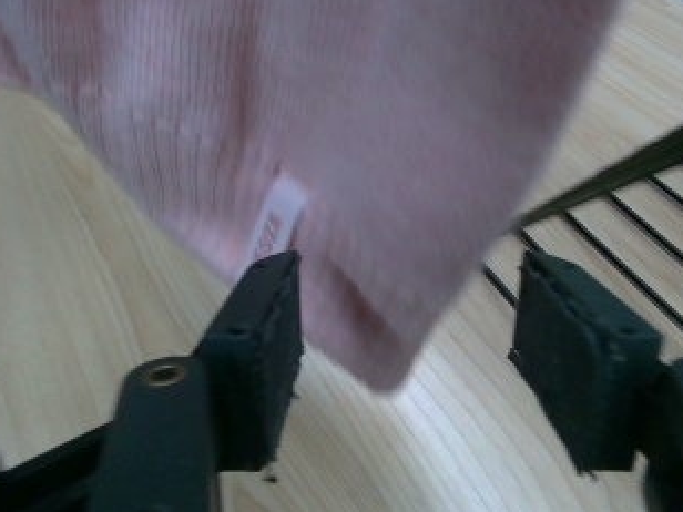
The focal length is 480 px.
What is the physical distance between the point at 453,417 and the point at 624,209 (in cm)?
16.0

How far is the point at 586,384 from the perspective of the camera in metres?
0.074

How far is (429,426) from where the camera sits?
0.700ft

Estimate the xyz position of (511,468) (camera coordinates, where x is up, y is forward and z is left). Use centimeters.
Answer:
(-9.1, 20.1, -7.3)

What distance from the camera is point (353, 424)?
8.55 inches

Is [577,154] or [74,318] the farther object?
[577,154]

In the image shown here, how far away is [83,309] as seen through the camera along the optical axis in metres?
0.261

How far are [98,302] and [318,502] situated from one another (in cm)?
15.5

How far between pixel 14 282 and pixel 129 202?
0.243 ft

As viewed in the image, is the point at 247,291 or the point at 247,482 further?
the point at 247,482

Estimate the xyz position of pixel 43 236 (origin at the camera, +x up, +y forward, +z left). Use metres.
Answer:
(0.012, 0.290, 0.174)

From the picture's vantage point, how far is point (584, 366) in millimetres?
75

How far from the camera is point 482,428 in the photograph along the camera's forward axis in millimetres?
211

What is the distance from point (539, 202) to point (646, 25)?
21.5 centimetres

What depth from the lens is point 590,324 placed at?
0.247 feet

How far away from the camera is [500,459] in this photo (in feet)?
0.667

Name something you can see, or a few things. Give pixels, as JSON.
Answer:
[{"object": "white label", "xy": [278, 229]}]

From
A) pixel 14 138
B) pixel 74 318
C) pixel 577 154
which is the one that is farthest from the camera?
pixel 14 138
